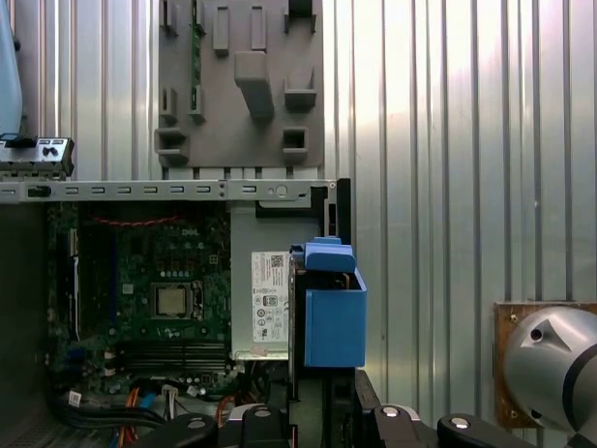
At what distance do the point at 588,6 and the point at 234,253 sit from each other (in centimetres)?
55.2

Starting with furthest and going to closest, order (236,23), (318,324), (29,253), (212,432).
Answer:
(236,23)
(29,253)
(318,324)
(212,432)

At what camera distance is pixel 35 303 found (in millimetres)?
445

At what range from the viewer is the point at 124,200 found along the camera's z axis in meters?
0.319

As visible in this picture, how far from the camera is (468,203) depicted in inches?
19.20

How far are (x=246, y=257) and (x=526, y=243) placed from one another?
0.372 metres

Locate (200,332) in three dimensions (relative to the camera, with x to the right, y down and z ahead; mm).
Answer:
(-119, 132, 464)

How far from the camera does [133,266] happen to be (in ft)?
1.533

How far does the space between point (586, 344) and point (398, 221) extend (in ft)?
0.779

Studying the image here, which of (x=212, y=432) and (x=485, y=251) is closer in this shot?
(x=212, y=432)

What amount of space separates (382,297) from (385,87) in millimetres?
268

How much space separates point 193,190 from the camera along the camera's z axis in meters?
0.313

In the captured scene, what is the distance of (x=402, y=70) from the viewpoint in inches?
19.32

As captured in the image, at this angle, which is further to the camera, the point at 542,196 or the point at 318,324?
the point at 542,196

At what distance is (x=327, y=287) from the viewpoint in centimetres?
12.7

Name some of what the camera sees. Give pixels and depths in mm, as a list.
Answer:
- blue carrier (334,323): 122 mm

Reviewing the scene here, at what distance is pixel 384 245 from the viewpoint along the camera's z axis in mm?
487

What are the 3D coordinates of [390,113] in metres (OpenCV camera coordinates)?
(0.117, -0.141, 0.489)
